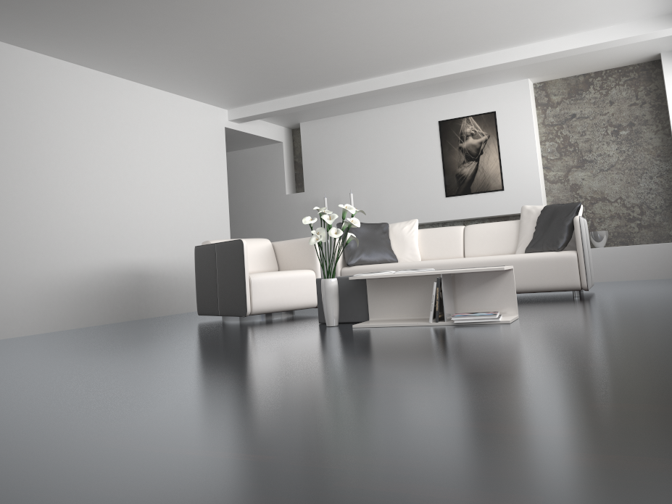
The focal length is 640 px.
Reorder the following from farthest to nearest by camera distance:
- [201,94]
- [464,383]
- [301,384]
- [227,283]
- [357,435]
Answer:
[201,94] → [227,283] → [301,384] → [464,383] → [357,435]

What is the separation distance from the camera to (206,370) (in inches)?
106

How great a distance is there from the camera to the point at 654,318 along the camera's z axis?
11.1 feet

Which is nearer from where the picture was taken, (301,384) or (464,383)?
(464,383)

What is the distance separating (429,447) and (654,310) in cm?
294

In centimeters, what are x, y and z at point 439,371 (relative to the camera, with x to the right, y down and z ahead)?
(36, 41, 227)

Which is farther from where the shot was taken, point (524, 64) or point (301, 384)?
point (524, 64)

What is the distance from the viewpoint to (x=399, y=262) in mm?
5909

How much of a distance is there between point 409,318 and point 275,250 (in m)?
2.11

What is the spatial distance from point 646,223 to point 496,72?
245cm

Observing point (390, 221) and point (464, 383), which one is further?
point (390, 221)

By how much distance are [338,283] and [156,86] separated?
375 centimetres

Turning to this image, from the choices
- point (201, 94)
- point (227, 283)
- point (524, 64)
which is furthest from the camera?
point (201, 94)

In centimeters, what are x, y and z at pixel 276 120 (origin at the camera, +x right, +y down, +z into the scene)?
(-84, -186, 886)

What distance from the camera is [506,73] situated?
7374mm

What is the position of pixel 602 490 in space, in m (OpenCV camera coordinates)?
(0.43, 0.38, 1.07)

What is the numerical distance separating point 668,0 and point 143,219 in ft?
17.8

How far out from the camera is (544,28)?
594 cm

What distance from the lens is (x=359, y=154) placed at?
8718 millimetres

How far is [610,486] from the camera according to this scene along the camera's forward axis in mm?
1085

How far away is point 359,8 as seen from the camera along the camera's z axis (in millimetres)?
5133

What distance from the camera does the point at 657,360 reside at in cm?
219

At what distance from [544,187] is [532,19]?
264cm
